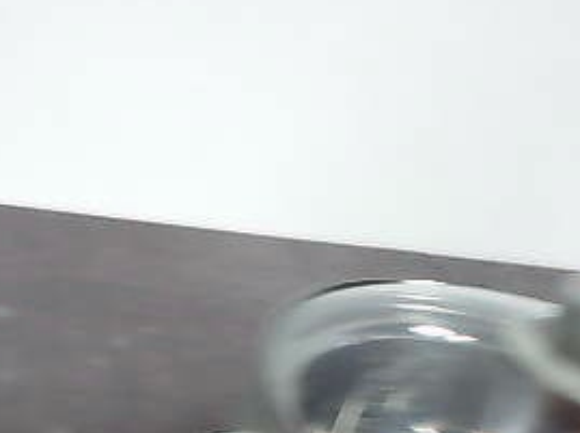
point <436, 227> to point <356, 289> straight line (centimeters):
53.8
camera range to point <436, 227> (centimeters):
96.3
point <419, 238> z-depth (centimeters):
96.3
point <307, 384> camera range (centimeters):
39.2
